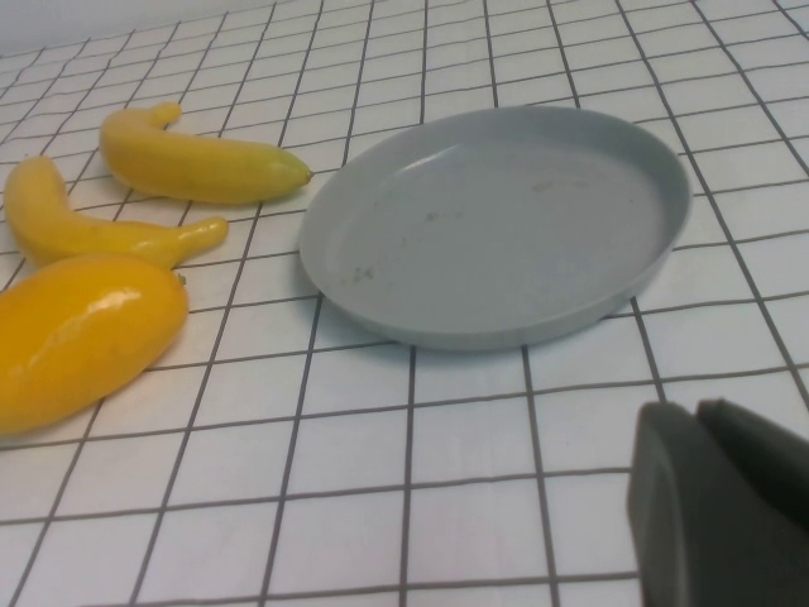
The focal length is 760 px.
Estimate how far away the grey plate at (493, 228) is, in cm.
35.5
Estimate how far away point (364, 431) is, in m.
0.31
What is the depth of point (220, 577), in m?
0.27
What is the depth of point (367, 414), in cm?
31.6
